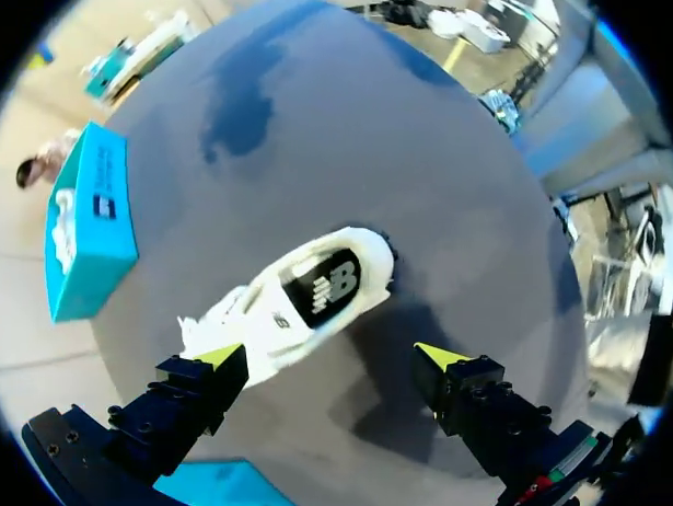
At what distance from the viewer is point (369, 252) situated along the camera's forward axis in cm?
15.9

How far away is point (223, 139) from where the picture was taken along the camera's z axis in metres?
0.307

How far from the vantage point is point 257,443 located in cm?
25.3

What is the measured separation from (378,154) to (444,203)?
0.105 meters

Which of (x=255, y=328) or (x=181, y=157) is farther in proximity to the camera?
(x=181, y=157)

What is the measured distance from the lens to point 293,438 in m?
0.250

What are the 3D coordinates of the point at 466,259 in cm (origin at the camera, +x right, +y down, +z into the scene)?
(16.2, 0.7, 25.5)

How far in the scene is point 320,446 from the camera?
246mm

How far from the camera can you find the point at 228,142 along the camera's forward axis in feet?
1.001

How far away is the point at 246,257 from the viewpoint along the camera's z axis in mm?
282

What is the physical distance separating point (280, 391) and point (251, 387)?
0.044 m

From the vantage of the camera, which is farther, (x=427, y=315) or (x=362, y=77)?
(x=362, y=77)

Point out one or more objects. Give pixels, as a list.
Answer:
- shoe (301, 299)

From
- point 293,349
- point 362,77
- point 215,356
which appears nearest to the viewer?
point 215,356

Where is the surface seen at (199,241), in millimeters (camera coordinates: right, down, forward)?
(-197, -18, 292)

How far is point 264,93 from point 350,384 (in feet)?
1.505

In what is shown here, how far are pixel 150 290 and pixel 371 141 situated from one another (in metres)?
0.419

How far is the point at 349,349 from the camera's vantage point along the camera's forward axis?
0.258m
